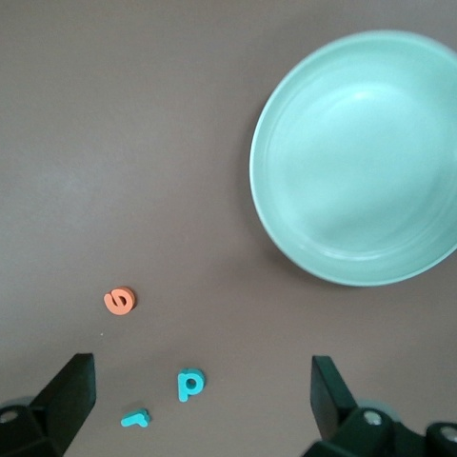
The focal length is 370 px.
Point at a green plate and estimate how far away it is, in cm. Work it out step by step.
Position in the image: (375, 159)
Edge pixels: (375, 31), (375, 285)
Span in pixels = 285 − 31 = 254 px
Physical span ≈ 20.0 cm
Depth = focal length × physical span ÷ span in pixels = 370 × 20.0 ÷ 254 = 29.1 cm
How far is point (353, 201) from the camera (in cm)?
32.0
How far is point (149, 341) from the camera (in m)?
0.356
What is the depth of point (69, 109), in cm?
31.5
